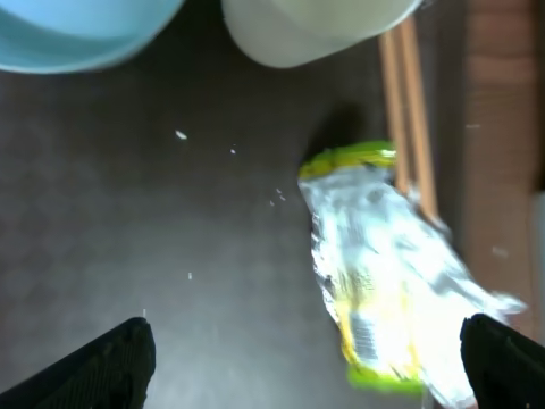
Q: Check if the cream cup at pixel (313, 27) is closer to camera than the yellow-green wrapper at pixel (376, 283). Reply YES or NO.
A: YES
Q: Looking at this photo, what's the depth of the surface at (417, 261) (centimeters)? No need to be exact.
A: around 19 centimeters
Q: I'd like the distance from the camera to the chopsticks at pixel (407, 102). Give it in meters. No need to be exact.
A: around 0.21 meters
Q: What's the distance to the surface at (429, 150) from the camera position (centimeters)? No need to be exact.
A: around 22 centimeters
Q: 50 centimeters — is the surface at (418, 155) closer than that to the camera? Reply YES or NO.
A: YES
